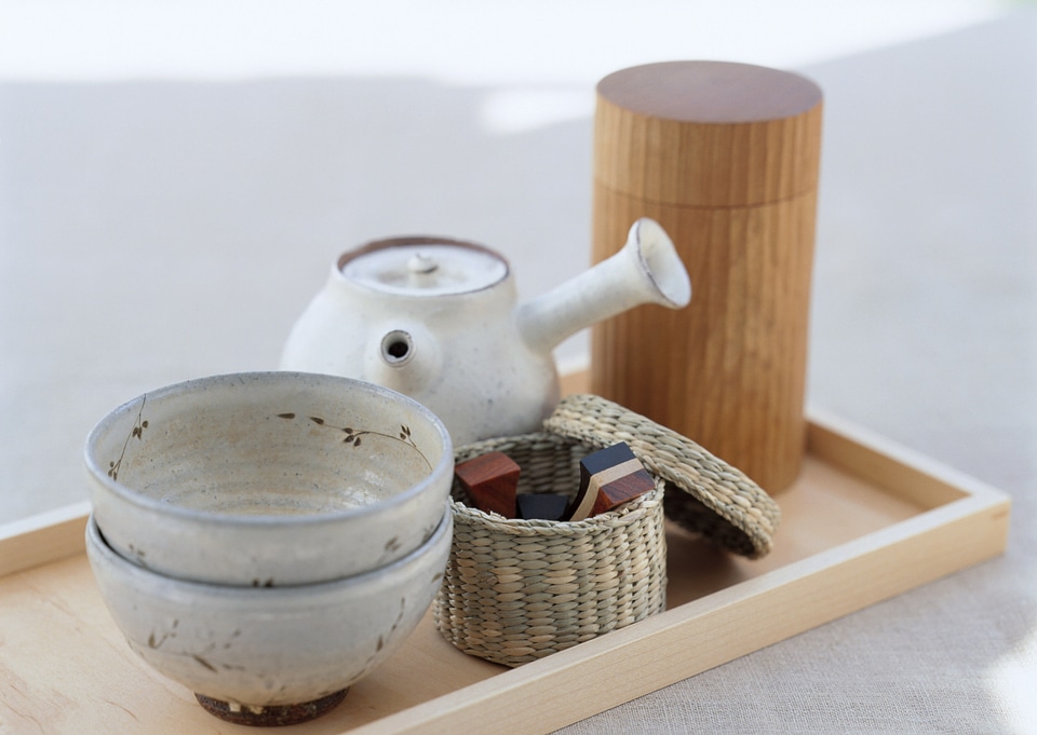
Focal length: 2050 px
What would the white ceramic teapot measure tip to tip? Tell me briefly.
Around 5.7 inches, longest side.
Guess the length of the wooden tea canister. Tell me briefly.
Around 5.9 inches, longest side.
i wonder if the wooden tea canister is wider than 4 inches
No
